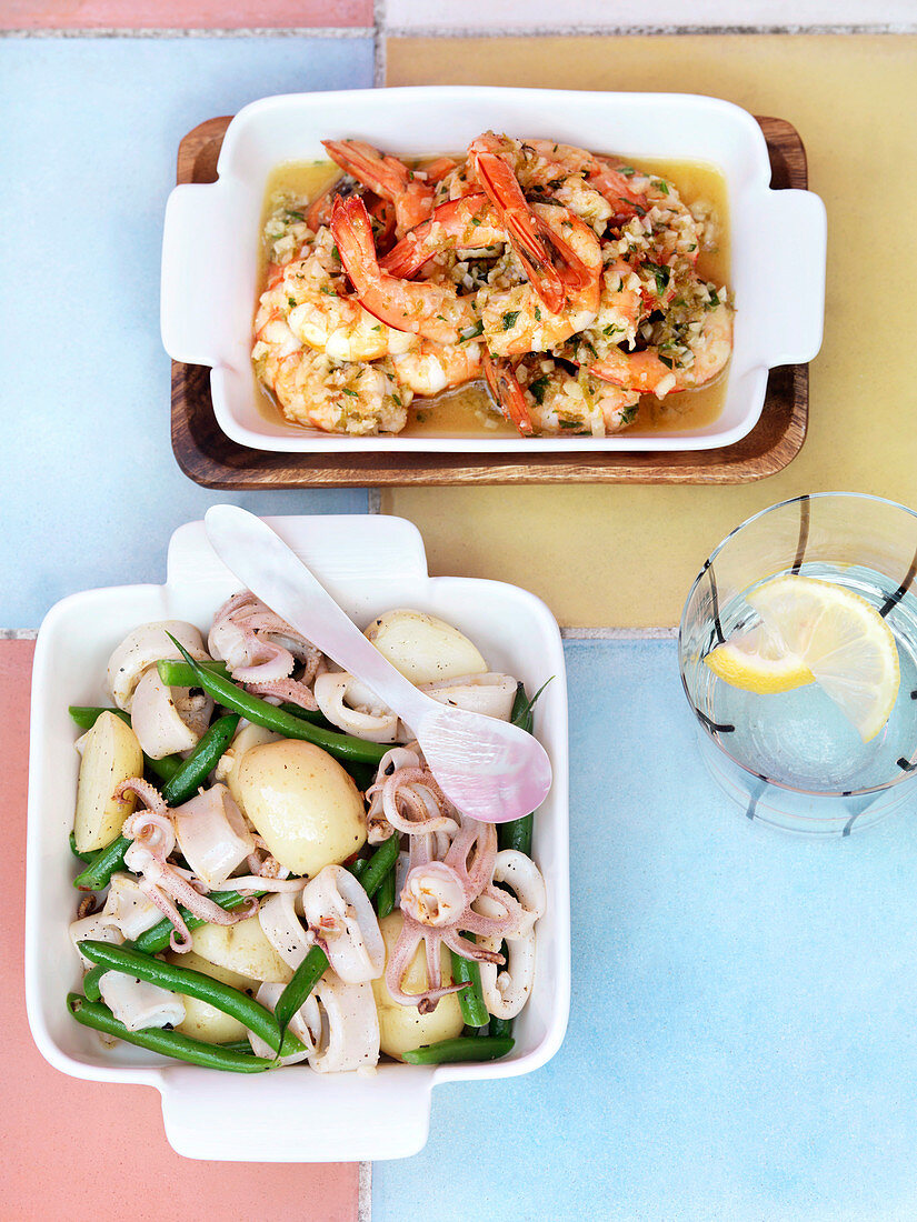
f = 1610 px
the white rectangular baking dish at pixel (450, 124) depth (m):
0.639
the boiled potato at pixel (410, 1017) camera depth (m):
0.567
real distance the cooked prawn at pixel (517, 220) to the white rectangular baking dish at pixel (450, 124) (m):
0.074
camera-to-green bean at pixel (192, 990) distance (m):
0.565
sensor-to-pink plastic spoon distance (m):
0.570
